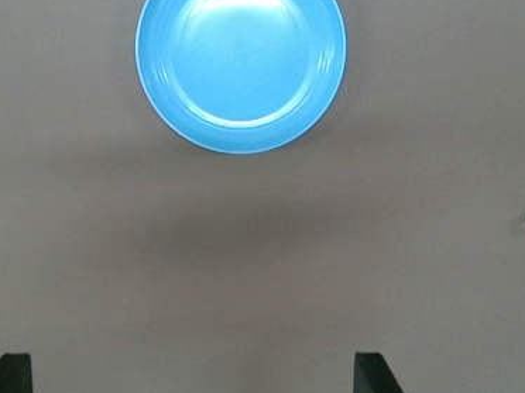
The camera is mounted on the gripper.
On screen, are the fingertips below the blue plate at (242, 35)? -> Yes.
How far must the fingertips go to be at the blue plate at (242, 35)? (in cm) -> 40.6 centimetres.
